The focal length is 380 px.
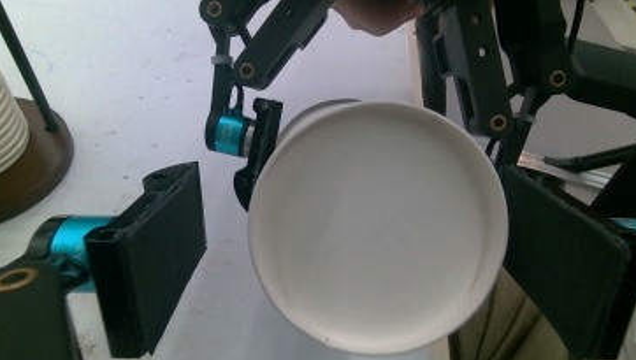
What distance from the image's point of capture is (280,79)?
33.9 centimetres

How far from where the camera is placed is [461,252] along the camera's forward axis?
81 mm

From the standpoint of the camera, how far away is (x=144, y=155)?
0.261 m

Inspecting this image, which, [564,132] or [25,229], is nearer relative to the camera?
[25,229]

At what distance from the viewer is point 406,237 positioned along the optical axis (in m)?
0.080

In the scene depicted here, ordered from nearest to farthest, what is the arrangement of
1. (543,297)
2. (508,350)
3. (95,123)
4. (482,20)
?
(543,297) < (482,20) < (95,123) < (508,350)

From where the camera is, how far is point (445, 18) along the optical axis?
0.428ft

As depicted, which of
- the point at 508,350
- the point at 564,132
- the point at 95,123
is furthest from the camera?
the point at 564,132

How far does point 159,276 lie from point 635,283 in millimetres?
87

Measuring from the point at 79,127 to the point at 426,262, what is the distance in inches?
10.79

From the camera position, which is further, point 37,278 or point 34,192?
point 34,192

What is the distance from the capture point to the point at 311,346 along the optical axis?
0.642 feet

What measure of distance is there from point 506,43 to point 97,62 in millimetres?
316

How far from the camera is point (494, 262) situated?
80mm

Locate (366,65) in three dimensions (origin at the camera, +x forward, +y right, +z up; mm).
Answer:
(376, 47, 112)

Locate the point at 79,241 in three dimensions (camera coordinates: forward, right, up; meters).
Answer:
(0.074, -0.047, -0.012)

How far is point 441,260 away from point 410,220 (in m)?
0.011

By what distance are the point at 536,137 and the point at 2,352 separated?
1.435m

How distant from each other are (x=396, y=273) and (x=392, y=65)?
13.25 inches

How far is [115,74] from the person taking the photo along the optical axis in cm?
31.0

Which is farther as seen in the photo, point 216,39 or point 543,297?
point 216,39

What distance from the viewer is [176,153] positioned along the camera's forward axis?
0.874 feet

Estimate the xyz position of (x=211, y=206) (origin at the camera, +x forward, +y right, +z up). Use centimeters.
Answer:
(24.2, -6.8, -1.7)
